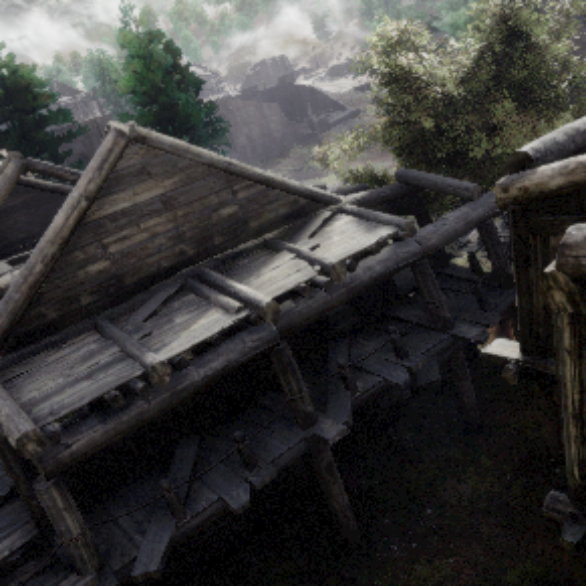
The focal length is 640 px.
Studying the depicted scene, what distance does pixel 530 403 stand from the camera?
15.5 meters

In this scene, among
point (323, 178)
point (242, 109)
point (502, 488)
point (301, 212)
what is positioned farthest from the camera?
point (242, 109)

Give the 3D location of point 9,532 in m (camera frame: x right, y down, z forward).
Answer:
(-5.32, 4.53, 12.38)

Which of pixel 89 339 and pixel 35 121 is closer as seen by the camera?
pixel 89 339

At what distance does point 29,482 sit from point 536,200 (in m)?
9.71

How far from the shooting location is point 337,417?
12482 mm

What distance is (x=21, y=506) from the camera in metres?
13.2

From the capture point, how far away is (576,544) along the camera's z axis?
6055 millimetres

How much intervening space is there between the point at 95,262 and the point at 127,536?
5.10m

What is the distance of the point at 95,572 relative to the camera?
405 inches

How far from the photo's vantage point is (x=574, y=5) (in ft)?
59.2

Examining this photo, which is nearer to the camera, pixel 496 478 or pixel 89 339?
pixel 89 339

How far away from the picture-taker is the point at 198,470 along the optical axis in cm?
1235

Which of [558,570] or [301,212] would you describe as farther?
[301,212]

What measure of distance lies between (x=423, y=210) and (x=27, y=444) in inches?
457

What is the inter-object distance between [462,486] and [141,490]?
6.84m

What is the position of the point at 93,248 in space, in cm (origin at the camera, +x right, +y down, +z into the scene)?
(-377, -82, 1265)

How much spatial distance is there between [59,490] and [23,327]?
3.41m

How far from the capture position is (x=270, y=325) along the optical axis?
12.0 metres

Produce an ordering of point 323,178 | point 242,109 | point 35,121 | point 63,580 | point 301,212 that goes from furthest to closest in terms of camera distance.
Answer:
point 242,109, point 323,178, point 35,121, point 301,212, point 63,580

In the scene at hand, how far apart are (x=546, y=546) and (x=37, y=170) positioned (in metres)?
17.7

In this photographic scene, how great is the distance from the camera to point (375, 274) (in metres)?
13.4

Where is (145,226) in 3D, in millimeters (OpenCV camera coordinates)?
(-2893, -1303, 13150)
